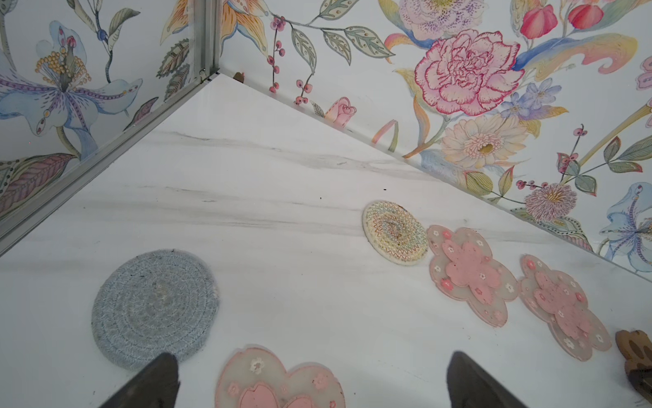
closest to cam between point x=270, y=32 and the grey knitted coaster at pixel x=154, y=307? The grey knitted coaster at pixel x=154, y=307.
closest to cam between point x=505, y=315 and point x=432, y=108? Point x=505, y=315.
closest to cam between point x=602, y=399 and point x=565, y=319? Point x=602, y=399.
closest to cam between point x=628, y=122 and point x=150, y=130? Point x=150, y=130.
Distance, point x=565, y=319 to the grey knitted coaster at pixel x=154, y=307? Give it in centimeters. 55.9 centimetres.
